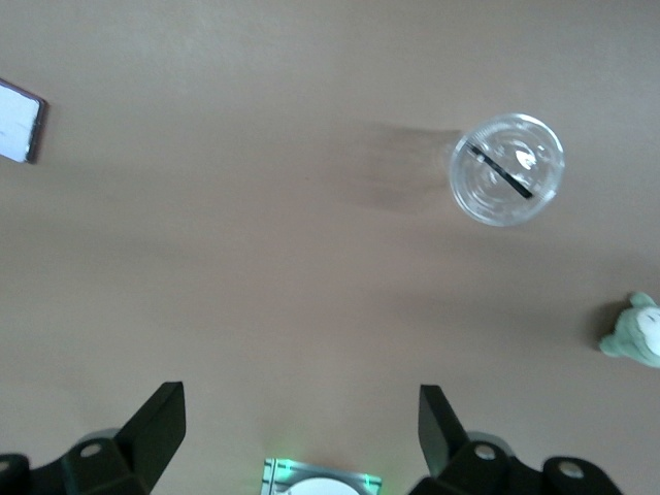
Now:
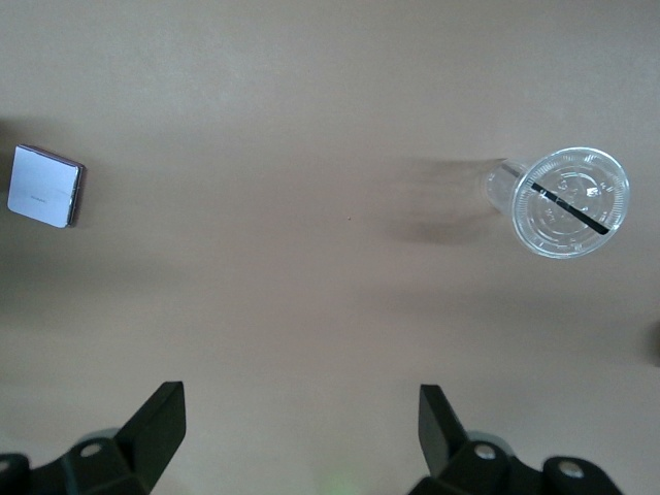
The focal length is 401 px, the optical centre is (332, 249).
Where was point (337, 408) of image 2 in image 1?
[285, 366]
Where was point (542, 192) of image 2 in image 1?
[480, 156]
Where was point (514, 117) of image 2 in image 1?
[474, 89]
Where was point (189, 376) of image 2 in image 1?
[142, 323]
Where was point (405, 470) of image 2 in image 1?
[348, 433]
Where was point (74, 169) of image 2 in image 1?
[35, 103]
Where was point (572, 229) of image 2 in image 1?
[507, 197]
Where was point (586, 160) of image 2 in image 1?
[523, 127]
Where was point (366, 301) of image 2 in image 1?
[319, 262]
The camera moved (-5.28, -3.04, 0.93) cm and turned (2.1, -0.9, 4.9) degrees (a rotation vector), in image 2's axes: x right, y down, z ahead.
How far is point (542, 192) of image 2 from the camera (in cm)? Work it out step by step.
In image 1: (480, 156)
Lens distortion: small
With the camera's turn undone = (480, 156) rotated by (-2.1, 0.9, -4.9) degrees = (478, 158)
Shift in x = 478 - 542 = -64 px
Pixels from centre = 478 - 332 = 146 px
Depth = (focal length * move right - pixels from centre * move ahead) / shift = (401 * (-5.28) - 146 * 0.93) / (-64) = (-2117.28 - 135.78) / (-64) = -2253.06 / (-64) = 35.2 cm
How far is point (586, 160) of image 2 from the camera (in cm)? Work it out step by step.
In image 1: (523, 127)
Lens distortion: small
With the camera's turn undone = (523, 127) rotated by (-2.1, 0.9, -4.9) degrees = (518, 126)
Shift in x = 518 - 586 = -68 px
Pixels from centre = 518 - 332 = 186 px
Depth = (focal length * move right - pixels from centre * move ahead) / shift = (401 * (-5.28) - 186 * 0.93) / (-68) = (-2117.28 - 172.98) / (-68) = -2290.26 / (-68) = 33.7 cm
